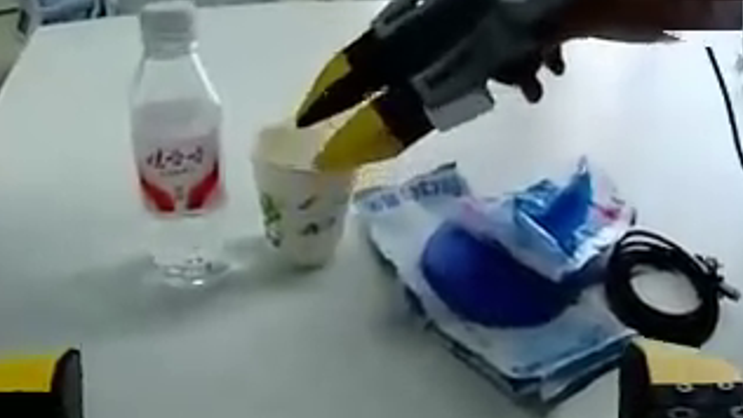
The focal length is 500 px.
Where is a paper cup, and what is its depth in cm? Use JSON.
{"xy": [304, 200], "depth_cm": 30.3}
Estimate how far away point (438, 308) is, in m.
0.293
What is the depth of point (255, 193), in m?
0.413
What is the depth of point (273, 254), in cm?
34.4
